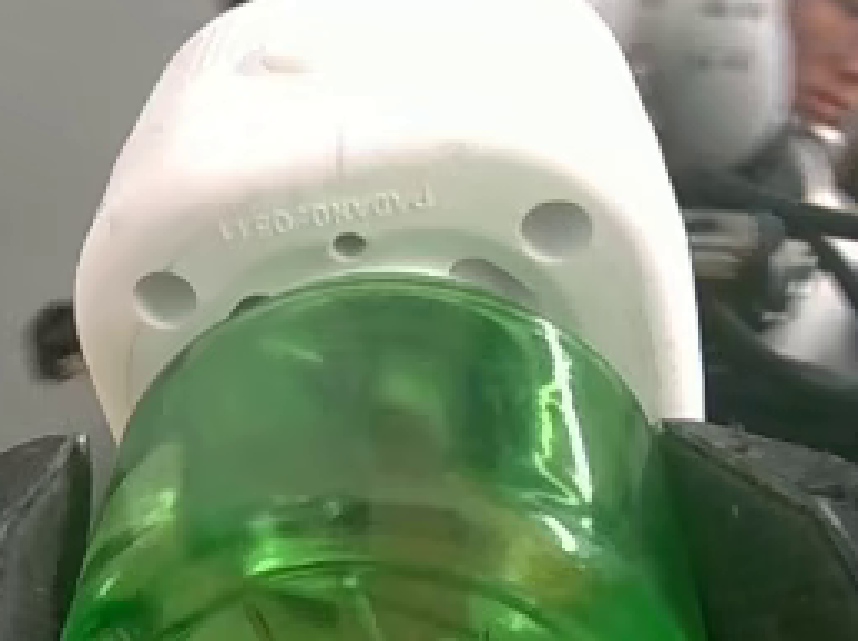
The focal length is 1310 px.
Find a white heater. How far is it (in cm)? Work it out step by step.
Position in the image: (370, 214)
Opposite edges: (116, 453), (651, 442)
Size in the image = sqrt((651 - 116)^2 + (453 - 442)^2) = 535 px
Physical size ≈ 3.9 cm
Distance from the camera = focal length * physical size / size in the image = 1310 * 3.9 / 535 = 9.5 cm
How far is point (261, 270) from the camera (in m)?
0.108
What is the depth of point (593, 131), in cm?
10.5
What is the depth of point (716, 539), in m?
0.088
